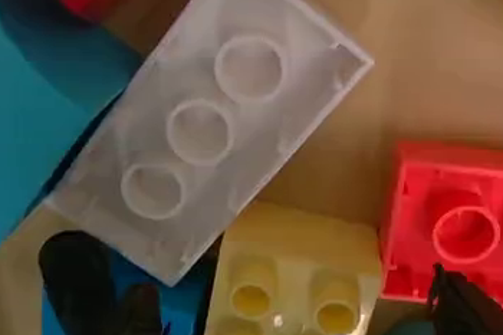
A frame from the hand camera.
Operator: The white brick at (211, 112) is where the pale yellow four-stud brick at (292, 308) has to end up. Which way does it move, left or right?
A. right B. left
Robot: B
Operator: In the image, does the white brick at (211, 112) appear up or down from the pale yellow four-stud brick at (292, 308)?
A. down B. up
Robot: B
